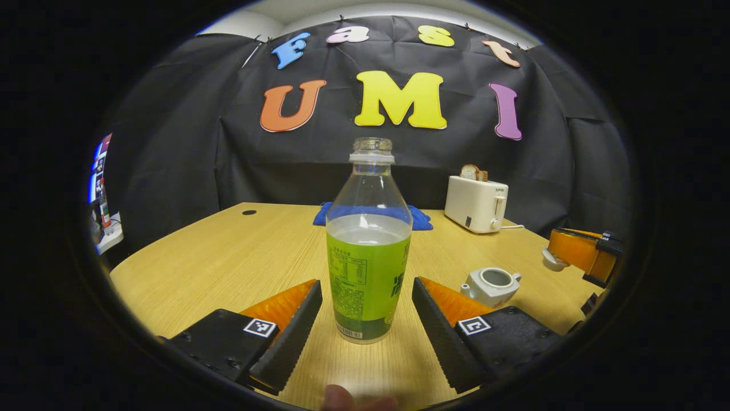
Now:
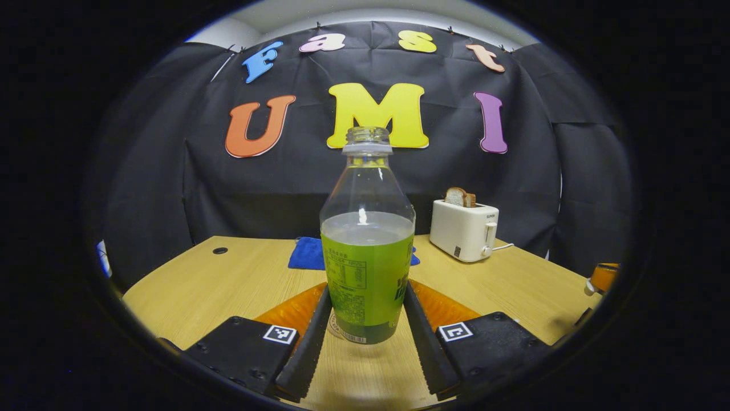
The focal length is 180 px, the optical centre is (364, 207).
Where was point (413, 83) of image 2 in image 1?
[433, 72]
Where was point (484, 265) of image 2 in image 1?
[493, 238]
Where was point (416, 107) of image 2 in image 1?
[436, 94]
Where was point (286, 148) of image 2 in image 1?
[317, 124]
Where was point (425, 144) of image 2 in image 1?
[443, 125]
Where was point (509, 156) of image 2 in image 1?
[523, 144]
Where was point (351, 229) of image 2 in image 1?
moved
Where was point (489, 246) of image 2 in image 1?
[497, 219]
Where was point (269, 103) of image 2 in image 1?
[301, 86]
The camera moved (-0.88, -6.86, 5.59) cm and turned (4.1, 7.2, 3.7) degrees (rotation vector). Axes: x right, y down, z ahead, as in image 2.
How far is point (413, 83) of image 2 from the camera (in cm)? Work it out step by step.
Same point in image 1: (433, 72)
Lens distortion: too large to triangulate
Depth by eye ~ 48.8 cm
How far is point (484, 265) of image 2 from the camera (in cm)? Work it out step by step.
Same point in image 1: (493, 238)
Lens distortion: too large to triangulate
Depth by eye ~ 36.7 cm
